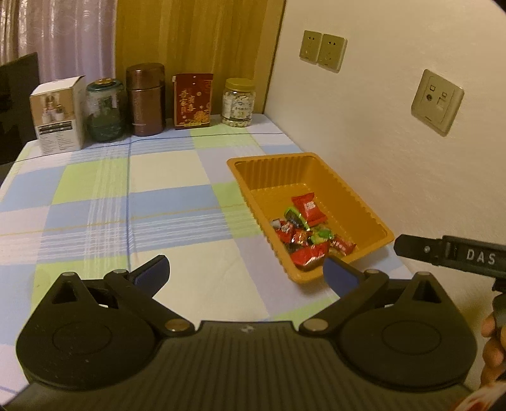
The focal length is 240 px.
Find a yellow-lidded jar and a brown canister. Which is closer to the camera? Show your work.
Yellow-lidded jar: pixel (238, 103), depth ≈ 64.9 cm
Brown canister: pixel (145, 100), depth ≈ 53.9 cm
Depths: 53.9 < 64.9
Answer: brown canister
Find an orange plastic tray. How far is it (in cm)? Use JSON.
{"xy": [266, 160], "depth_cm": 46.2}
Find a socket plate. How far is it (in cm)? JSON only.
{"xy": [438, 101], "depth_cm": 26.5}
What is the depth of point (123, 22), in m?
0.438
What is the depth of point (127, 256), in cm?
32.4
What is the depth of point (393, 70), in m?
0.331
